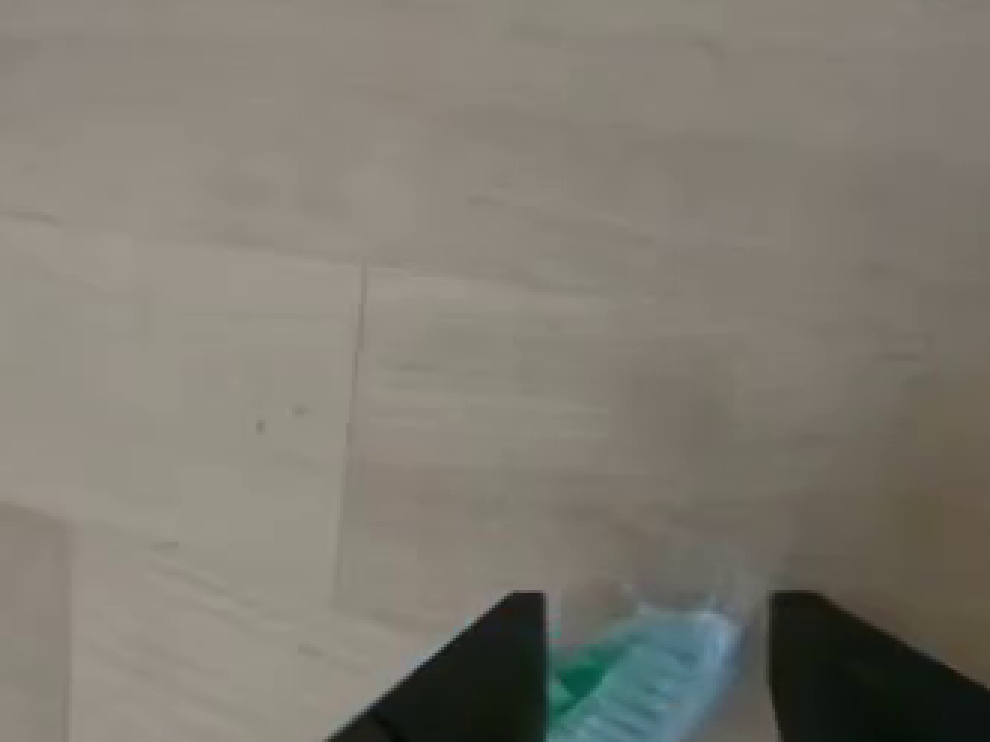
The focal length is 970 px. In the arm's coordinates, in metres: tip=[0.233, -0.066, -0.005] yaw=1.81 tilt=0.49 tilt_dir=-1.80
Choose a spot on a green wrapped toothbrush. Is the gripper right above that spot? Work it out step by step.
Green wrapped toothbrush: at (630, 692)
Spot straight below the gripper: (658, 627)
Error right in the image ≈ -0.002 m
Error up in the image ≈ -0.007 m
Image right, in the arm's axes = (cos(yaw), sin(yaw)) = (cos(1.81), sin(1.81)) = (-0.237, 0.972)
Image up, in the arm's axes = (-sin(yaw), cos(yaw)) = (-0.972, -0.237)
Move = error right × image right + error up × image up = -0.002 × (-0.237, 0.972) + (-0.007) × (-0.972, -0.237) = (0.007, 0.000) m
Target = tip + move = (0.233, -0.066) + (0.007, 0.000) = (0.240, -0.066) m
Length of the move = √(0.007² + 0.000²) = 0.007 m
Lined up (within 0.02 m)? 0.007 < 0.02, so yes
